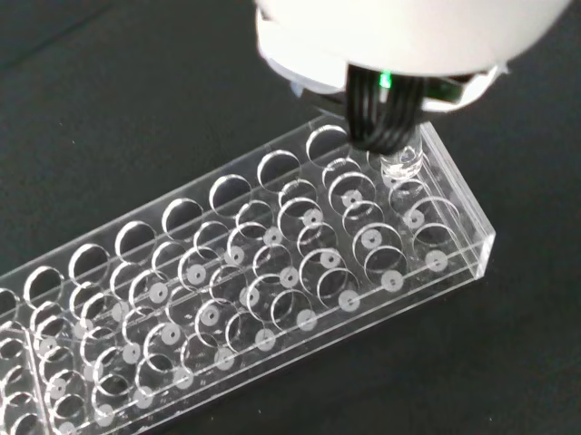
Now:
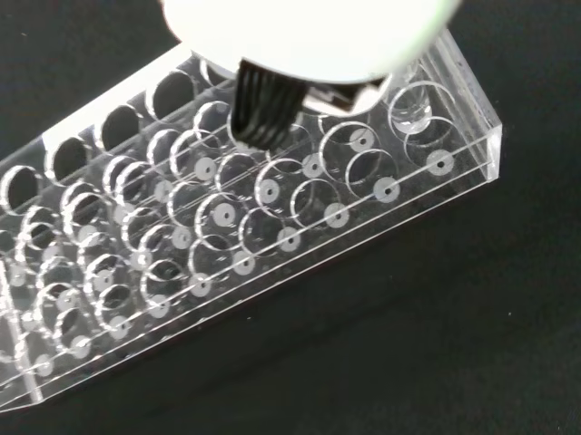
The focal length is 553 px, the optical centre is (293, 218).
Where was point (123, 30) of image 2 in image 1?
[147, 147]
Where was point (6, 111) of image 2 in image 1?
[27, 206]
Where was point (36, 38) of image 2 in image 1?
[64, 145]
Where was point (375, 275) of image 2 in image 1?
[360, 380]
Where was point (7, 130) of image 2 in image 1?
[25, 223]
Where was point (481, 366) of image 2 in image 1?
out of view
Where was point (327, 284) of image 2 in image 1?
[316, 385]
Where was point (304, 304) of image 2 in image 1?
[294, 404]
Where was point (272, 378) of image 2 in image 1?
out of view
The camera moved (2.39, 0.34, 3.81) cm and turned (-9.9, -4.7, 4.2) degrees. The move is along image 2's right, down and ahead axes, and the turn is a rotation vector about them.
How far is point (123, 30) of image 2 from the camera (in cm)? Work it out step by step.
In image 1: (147, 147)
Lens distortion: small
Without the rotation = (147, 147) rotated by (9.9, 4.7, -4.2) degrees = (182, 59)
Disparity in x = 182 - 123 = 59 px
Pixels from centre = 182 - 293 = -111 px
Depth = (focal length × move right - pixels from centre × move ahead) / disparity = (553 × 2.39 - (-111) × 3.81) / 59 = (1321.67 - (-422.91)) / 59 = 1744.58 / 59 = 29.6 cm
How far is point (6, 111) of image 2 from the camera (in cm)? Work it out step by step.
In image 1: (27, 206)
Lens distortion: small
Without the rotation = (27, 206) rotated by (9.9, 4.7, -4.2) degrees = (74, 129)
Disparity in x = 74 - 6 = 68 px
Pixels from centre = 74 - 293 = -219 px
Depth = (focal length × move right - pixels from centre × move ahead) / disparity = (553 × 2.39 - (-219) × 3.81) / 68 = (1321.67 - (-834.39)) / 68 = 2156.06 / 68 = 31.7 cm
